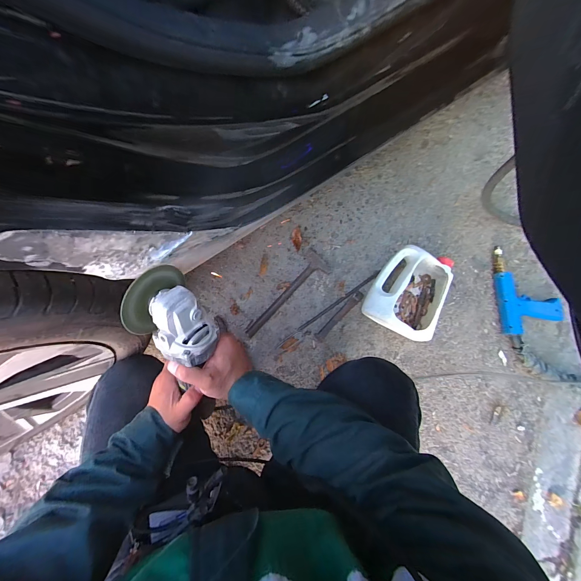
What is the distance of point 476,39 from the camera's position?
1.520ft

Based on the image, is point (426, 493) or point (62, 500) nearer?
point (426, 493)

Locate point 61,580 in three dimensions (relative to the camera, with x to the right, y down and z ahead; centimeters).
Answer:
(-21.4, 27.1, 25.6)

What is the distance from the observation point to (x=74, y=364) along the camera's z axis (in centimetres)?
47.8

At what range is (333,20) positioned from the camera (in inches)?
16.23

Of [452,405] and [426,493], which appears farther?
[452,405]

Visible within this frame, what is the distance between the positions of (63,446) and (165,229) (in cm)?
75.1

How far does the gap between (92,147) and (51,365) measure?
0.369 meters

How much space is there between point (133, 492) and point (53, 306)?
24.7 centimetres

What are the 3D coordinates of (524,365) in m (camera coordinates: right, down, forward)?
(0.609, 0.195, 0.712)

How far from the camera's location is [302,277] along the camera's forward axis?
2.496 ft

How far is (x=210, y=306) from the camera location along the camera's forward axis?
2.446 feet

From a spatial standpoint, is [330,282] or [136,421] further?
[330,282]

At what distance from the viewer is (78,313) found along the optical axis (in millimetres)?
350

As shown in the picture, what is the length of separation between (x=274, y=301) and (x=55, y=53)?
59.5cm

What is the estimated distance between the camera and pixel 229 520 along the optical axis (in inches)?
9.64

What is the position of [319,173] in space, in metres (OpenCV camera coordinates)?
(0.051, -0.202, 0.472)

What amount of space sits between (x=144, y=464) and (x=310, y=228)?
651 millimetres

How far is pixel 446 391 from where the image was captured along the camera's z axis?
715 millimetres

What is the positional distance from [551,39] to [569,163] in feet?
0.526

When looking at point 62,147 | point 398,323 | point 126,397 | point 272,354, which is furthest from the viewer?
point 272,354

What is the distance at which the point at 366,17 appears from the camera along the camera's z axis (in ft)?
1.370

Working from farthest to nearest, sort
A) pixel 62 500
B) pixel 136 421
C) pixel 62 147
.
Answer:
pixel 136 421, pixel 62 500, pixel 62 147
